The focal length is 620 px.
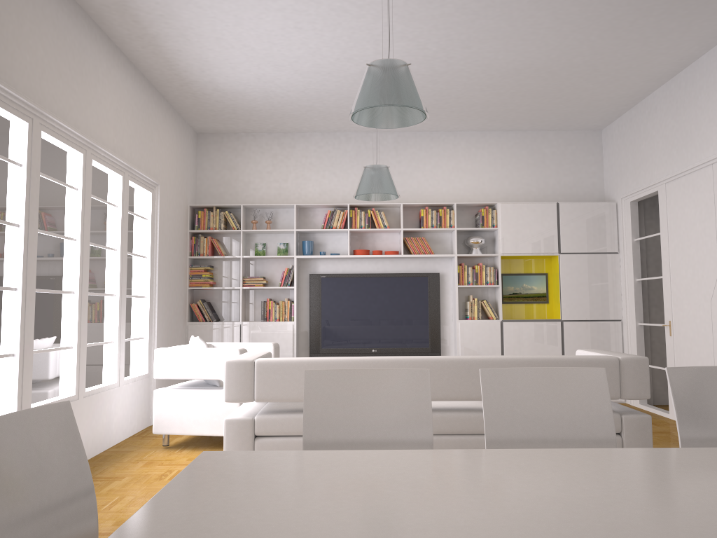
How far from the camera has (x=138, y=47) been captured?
555cm

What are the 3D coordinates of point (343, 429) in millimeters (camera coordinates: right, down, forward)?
(-55, 636, 2273)

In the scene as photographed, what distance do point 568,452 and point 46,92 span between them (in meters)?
4.04

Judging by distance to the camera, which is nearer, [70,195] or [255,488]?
[255,488]

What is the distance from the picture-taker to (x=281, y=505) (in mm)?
1369

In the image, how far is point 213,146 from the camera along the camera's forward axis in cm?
822

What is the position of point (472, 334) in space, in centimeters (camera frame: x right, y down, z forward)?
(140, 96, 761)

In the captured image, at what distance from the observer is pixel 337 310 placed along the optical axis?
786 cm

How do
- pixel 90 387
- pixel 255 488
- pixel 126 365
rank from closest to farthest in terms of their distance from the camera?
1. pixel 255 488
2. pixel 90 387
3. pixel 126 365

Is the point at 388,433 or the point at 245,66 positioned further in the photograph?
the point at 245,66

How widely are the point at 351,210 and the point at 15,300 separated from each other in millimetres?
4498

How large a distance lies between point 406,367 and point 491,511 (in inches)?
98.5

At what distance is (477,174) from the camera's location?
818 centimetres

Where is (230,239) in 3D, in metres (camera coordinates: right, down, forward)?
(-1.66, -0.22, 8.02)

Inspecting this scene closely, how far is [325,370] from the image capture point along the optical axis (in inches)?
92.8

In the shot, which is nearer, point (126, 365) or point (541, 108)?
point (126, 365)

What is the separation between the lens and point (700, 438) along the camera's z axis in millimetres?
2253

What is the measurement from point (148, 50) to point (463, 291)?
4616mm

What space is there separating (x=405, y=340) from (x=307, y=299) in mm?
1345

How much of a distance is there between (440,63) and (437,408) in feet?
11.4

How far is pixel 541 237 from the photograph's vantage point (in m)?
7.72

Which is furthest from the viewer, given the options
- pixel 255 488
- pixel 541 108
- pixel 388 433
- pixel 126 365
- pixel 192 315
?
pixel 192 315

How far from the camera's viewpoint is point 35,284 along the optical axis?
4.10m
